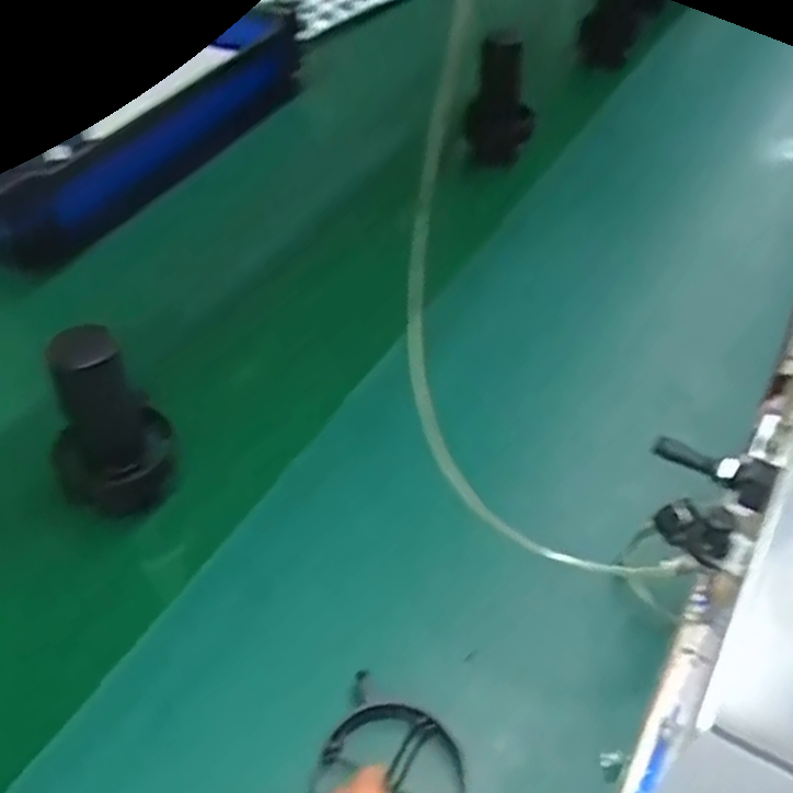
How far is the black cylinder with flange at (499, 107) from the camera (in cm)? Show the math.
Opposite edges: (499, 31), (499, 167)
Physical span ≈ 18.0 cm
Span in the image = 167 - 31 = 136 px
Focal length ≈ 820 px
Distance = focal length · physical span / span in the image = 820 · 18.0 / 136 = 108.5 cm
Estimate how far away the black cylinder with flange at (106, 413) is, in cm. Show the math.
Opposite edges: (103, 325), (115, 517)
Physical span ≈ 15.0 cm
Span in the image = √((115 - 103)² + (517 - 325)²) = 192 px
Distance = focal length · physical span / span in the image = 820 · 15.0 / 192 = 64.1 cm
